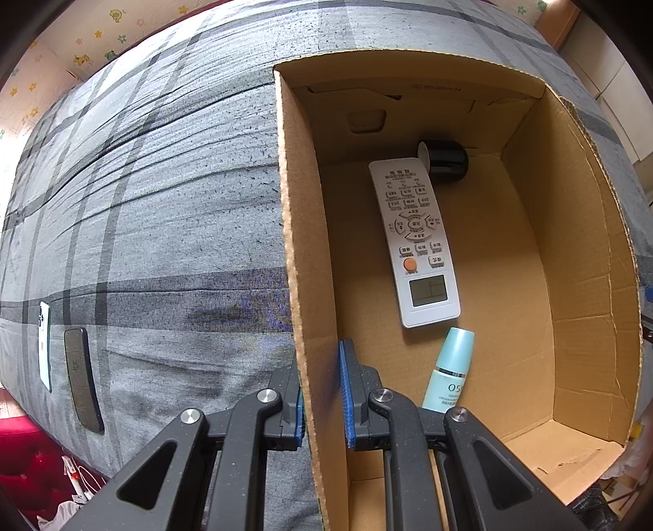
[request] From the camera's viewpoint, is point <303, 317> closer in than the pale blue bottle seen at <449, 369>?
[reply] yes
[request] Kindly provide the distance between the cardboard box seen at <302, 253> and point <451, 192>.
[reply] 171 mm
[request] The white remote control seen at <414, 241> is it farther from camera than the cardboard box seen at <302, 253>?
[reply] yes
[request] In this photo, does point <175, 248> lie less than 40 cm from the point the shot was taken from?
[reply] yes
